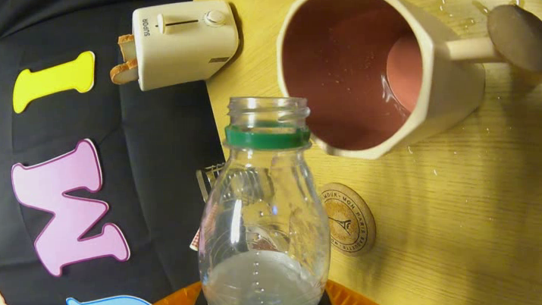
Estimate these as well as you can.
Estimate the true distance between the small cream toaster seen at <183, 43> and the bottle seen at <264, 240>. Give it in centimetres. About 33.3 centimetres
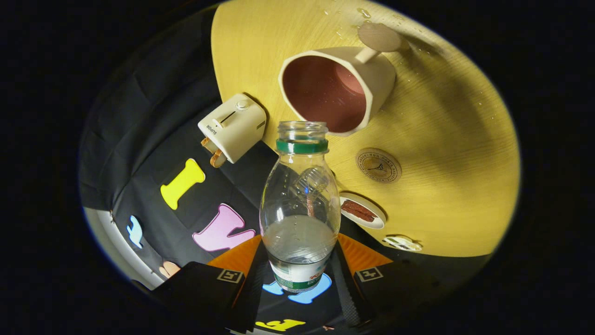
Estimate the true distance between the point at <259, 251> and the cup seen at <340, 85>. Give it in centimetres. About 21.7 centimetres
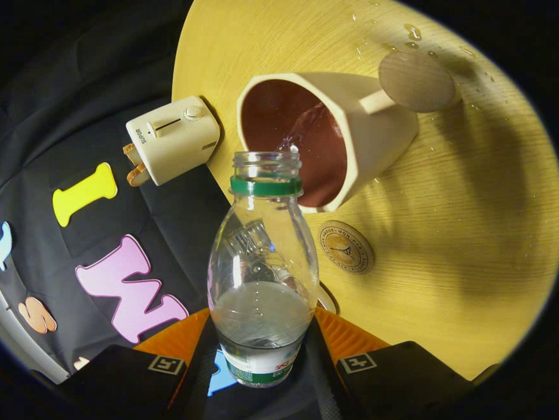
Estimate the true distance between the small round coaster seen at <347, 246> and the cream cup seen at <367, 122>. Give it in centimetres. About 23.3 centimetres
